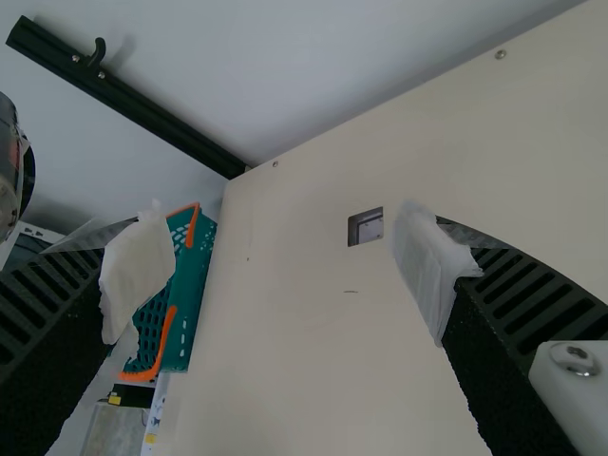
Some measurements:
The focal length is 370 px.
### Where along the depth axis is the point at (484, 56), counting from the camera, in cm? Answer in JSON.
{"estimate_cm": 52.0}

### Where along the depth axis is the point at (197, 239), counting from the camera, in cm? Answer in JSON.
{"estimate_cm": 80.5}

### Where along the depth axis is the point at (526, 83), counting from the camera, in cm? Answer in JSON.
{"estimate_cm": 45.9}

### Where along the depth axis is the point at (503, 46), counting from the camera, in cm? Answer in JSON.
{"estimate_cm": 50.5}

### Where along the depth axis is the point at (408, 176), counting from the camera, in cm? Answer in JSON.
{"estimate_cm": 53.1}

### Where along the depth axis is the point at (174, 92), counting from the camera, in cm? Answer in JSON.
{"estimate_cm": 72.6}

